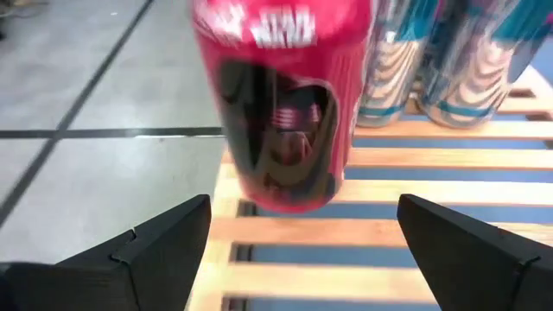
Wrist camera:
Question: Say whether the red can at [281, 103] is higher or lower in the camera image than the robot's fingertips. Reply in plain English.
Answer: In the camera image, the red can at [281, 103] appears higher than the robot's fingertips.

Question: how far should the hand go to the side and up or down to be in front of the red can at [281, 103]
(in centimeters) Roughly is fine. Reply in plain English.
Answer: 1 cm left and 4 cm up to line up with the red can at [281, 103].

